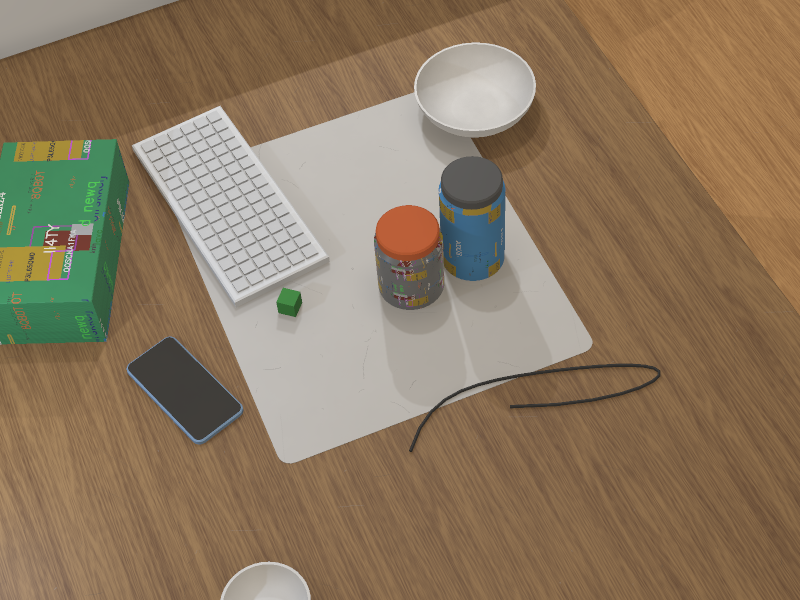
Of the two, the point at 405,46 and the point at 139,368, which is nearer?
the point at 139,368

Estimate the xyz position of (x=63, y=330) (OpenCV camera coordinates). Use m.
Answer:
(-0.398, 0.036, 1.769)

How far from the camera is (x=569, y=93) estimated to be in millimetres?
1989

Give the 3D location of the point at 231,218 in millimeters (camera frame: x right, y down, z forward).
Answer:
(-211, -102, 1869)

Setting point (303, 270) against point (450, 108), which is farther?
point (450, 108)

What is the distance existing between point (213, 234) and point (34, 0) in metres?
0.454

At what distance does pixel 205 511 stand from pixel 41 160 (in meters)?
0.509

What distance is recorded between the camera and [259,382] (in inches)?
68.64

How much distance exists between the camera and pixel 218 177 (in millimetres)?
1909

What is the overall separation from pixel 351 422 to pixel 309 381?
0.249 ft

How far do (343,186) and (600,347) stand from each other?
402 millimetres

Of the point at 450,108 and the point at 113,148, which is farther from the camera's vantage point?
the point at 450,108

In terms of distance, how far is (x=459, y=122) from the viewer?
196.2 centimetres

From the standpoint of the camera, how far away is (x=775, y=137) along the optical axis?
288.0 cm

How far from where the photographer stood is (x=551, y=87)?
1.997 metres

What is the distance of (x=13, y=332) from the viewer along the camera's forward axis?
1773mm

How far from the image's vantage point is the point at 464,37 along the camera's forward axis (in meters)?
2.061
